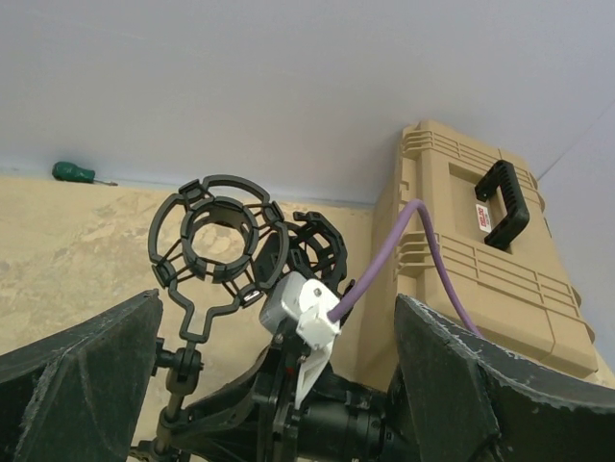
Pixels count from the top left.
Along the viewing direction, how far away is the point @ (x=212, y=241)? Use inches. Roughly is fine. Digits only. 26
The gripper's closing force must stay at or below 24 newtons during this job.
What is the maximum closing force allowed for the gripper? The maximum closing force is 24 newtons.
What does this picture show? A gripper's dark fingers face black equipment with ring-shaped frames and a purple cable, with a tan case and a green-handled screwdriver on a pale wooden surface behind.
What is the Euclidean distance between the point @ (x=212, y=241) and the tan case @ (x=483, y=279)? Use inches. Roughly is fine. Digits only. 16
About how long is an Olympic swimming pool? 50 metres
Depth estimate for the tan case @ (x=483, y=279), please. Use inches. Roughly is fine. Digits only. 18
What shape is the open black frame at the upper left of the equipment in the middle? It is round, with one ring inside another.
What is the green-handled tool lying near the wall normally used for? It is used for turning screws.
